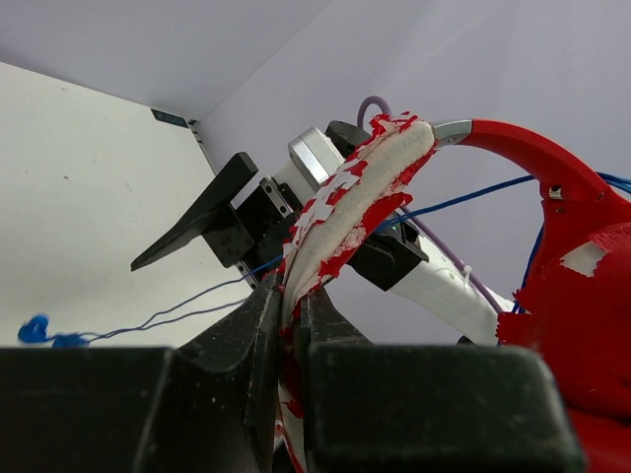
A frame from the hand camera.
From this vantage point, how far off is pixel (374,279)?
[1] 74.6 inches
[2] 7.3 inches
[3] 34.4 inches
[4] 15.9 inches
[4]

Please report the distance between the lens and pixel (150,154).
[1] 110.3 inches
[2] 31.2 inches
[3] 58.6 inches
[2]

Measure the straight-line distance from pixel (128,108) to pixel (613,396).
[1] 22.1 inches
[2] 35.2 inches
[2]

